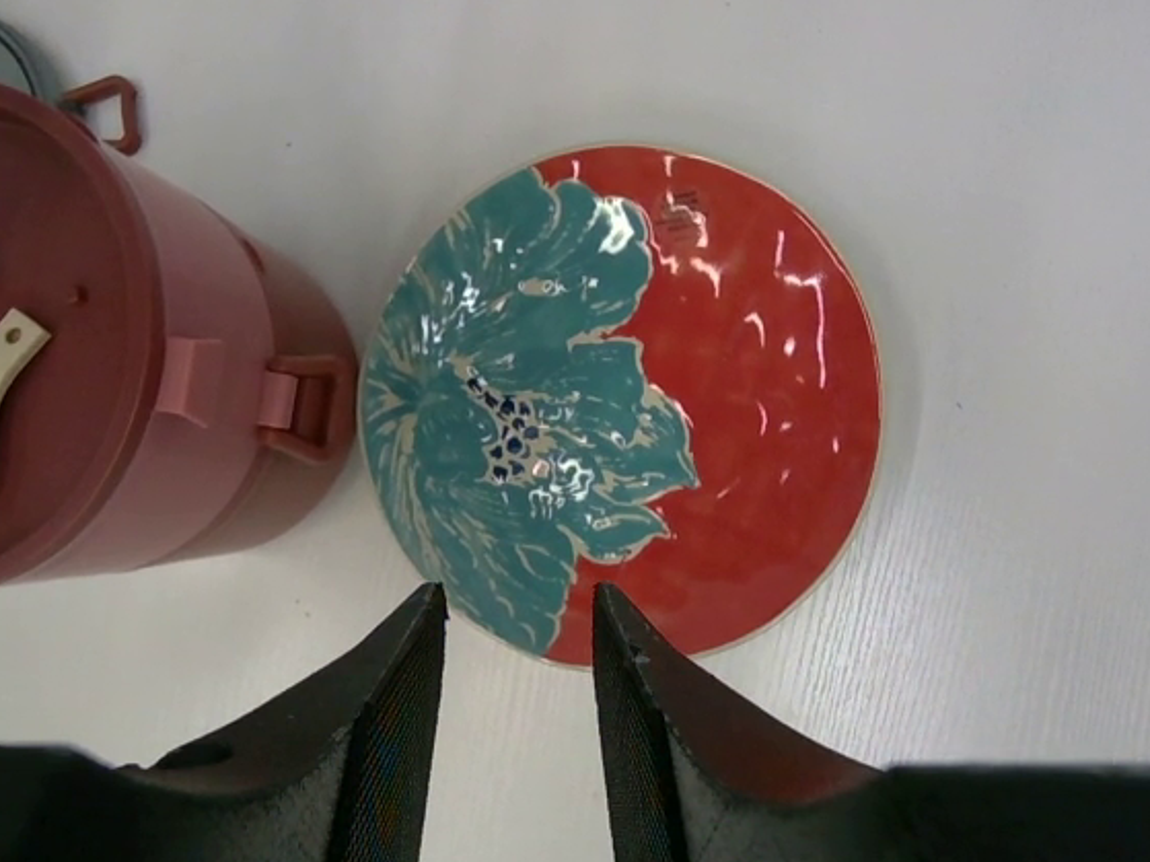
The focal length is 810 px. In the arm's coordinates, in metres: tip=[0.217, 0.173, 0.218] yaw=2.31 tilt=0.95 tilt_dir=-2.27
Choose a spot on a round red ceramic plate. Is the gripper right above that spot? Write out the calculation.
Round red ceramic plate: pixel (622, 385)
Spot straight below the gripper: (602, 560)
Error right in the picture ≈ 0.009 m
Error up in the picture ≈ 0.075 m
Picture right, in the arm's axes = (cos(yaw), sin(yaw)) = (cos(2.31), sin(2.31)) = (-0.674, 0.739)
Picture up, in the arm's axes = (-sin(yaw), cos(yaw)) = (-0.739, -0.674)
Move = error right · picture right + error up · picture up = 0.009 · (-0.674, 0.739) + 0.075 · (-0.739, -0.674) = (-0.061, -0.044) m
Target = tip + move = (0.217, 0.173) + (-0.061, -0.044) = (0.156, 0.129) m
Length of the move = √((-0.061)² + (-0.044)²) = 0.075 m
Lined up (within 0.02 m)? 0.075 ≥ 0.02, so no
